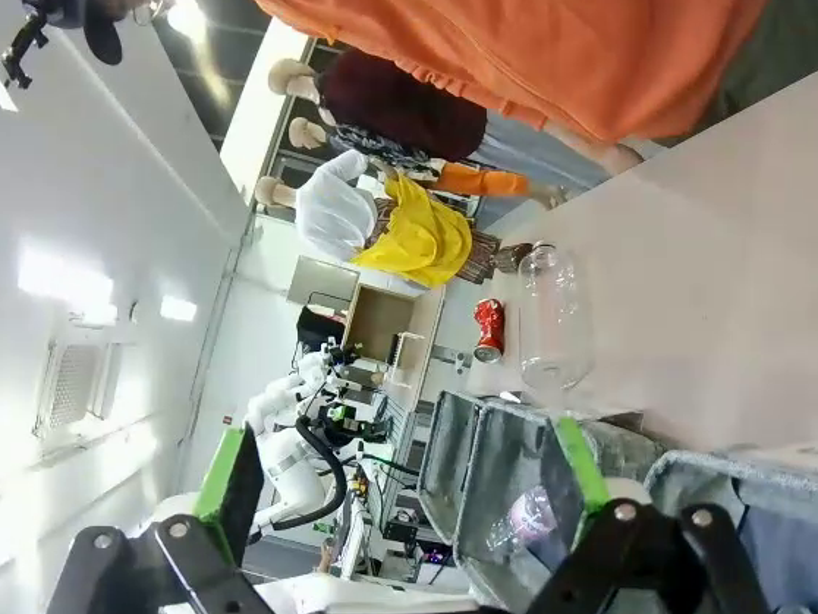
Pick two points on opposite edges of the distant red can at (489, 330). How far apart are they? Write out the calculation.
Actual size ≈ 12.2 cm
Opposite edges: (489, 299), (489, 361)
Size in pixels = 361 − 299 = 62 px
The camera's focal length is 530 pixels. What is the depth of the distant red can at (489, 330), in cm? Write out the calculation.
Distance = focal length × actual size / size in pixels = 530 × 12.2 / 62 = 104.3 cm
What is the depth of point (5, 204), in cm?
175.6
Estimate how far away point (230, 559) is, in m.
0.10
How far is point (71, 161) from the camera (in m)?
2.19
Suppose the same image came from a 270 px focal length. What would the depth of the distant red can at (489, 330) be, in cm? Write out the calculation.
Distance = focal length × actual size / size in pixels = 270 × 12.2 / 62 = 53.1 cm
